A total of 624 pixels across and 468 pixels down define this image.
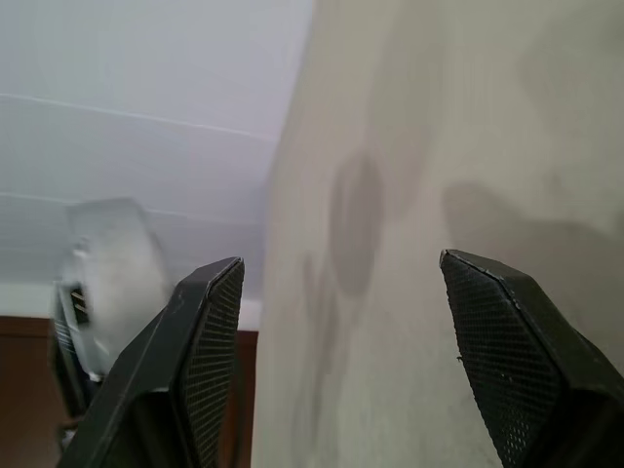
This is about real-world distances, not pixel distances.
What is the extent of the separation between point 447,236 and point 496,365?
8.2 centimetres

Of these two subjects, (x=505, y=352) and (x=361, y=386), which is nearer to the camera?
(x=505, y=352)

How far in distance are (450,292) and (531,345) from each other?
0.112ft

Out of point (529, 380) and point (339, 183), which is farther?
point (339, 183)

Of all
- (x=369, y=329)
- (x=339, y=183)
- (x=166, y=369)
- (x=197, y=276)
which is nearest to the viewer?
(x=166, y=369)

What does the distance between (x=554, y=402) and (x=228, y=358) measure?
6.2 cm

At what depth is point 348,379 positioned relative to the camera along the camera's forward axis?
0.825ft

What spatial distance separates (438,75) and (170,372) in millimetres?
171

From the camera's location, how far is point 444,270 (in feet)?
0.34

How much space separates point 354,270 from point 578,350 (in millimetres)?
200

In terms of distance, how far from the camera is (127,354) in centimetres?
6.6

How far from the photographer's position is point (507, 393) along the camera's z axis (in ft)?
0.24

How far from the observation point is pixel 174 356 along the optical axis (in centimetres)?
6.3

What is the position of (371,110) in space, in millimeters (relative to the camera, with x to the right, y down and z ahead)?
(44, -83, 259)

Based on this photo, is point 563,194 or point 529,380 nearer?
point 529,380

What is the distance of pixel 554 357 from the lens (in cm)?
6.2

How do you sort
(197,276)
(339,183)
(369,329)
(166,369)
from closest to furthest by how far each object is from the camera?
(166,369), (197,276), (369,329), (339,183)

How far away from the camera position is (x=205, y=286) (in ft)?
0.26

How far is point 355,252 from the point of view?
263mm

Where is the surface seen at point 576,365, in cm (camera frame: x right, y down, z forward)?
(4.3, 2.1, 6.1)

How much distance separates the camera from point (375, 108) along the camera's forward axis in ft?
0.83

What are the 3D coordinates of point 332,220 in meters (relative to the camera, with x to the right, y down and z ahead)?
(0.022, -0.012, 0.328)
